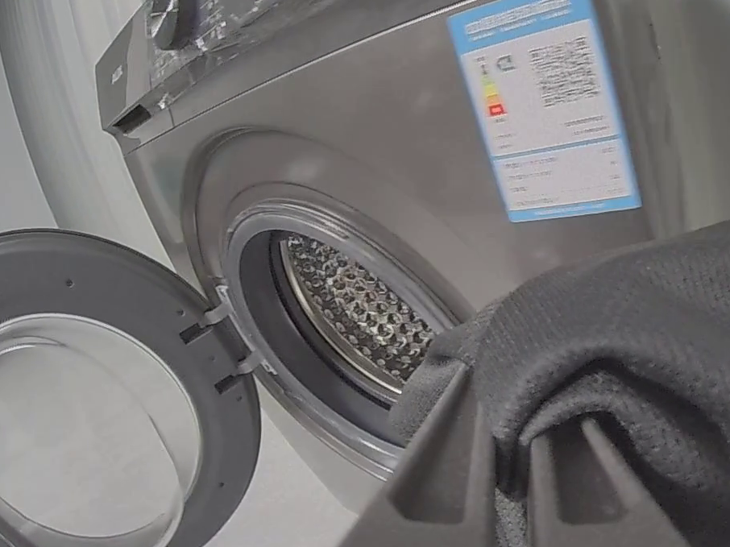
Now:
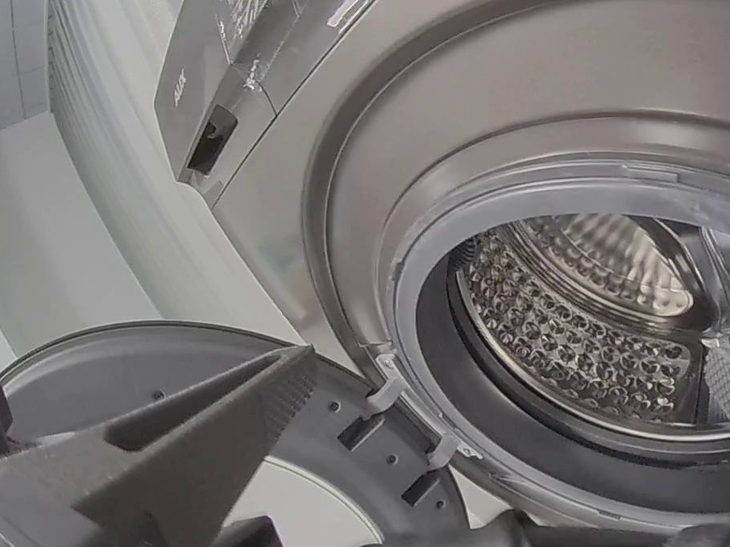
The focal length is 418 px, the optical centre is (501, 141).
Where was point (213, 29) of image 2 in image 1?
[144, 60]
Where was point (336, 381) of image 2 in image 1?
[185, 296]
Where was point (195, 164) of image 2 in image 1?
[119, 125]
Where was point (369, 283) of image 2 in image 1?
[217, 237]
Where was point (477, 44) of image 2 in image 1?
[271, 140]
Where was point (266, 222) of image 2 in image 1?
[160, 181]
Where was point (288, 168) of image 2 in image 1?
[178, 157]
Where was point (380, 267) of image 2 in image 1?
[222, 230]
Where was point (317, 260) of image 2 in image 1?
[188, 214]
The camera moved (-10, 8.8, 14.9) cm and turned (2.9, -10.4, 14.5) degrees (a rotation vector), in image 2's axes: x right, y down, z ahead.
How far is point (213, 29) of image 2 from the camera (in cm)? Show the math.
In image 1: (144, 60)
Lens distortion: too large to triangulate
Estimated depth ≈ 22.1 cm
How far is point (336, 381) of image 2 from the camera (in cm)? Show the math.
In image 1: (185, 296)
Lens distortion: too large to triangulate
Estimated depth ≈ 28.6 cm
